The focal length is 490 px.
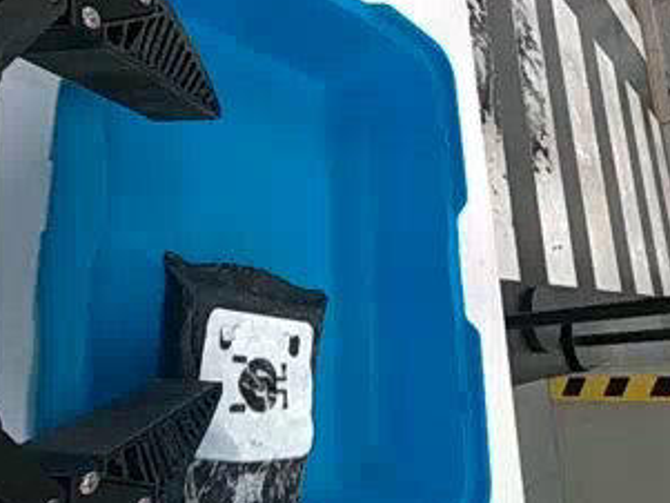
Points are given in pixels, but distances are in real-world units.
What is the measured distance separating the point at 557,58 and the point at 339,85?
3.388m

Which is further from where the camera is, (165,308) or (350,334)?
(350,334)

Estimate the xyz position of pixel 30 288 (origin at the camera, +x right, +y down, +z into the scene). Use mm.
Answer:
(-127, 15, 219)

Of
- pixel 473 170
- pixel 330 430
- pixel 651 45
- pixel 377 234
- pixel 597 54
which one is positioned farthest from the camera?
pixel 651 45

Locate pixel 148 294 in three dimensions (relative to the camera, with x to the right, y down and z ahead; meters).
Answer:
(-0.089, 0.021, 0.244)

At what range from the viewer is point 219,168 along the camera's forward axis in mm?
287

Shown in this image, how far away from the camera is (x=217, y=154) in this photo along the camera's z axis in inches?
11.30

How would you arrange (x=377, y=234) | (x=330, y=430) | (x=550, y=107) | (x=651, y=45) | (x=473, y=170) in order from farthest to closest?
(x=651, y=45)
(x=550, y=107)
(x=473, y=170)
(x=377, y=234)
(x=330, y=430)

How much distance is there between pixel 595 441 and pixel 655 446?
239 millimetres

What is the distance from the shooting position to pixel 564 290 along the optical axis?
2.500 metres

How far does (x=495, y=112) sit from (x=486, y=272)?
80.75 inches

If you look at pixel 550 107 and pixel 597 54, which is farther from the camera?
pixel 597 54

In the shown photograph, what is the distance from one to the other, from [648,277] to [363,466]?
173.41 inches

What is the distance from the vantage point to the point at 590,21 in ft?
12.897

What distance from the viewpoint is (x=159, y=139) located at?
0.264m

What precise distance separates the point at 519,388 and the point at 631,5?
5817 mm

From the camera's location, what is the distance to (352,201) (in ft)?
1.159

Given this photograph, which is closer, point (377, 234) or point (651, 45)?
point (377, 234)

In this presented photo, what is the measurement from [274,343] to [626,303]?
1363 mm

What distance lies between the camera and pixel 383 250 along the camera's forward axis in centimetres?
34.8

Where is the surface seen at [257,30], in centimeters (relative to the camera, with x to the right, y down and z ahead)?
(-4.7, -13.6, 30.2)

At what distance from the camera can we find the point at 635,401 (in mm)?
1884

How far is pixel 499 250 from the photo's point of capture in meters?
2.077
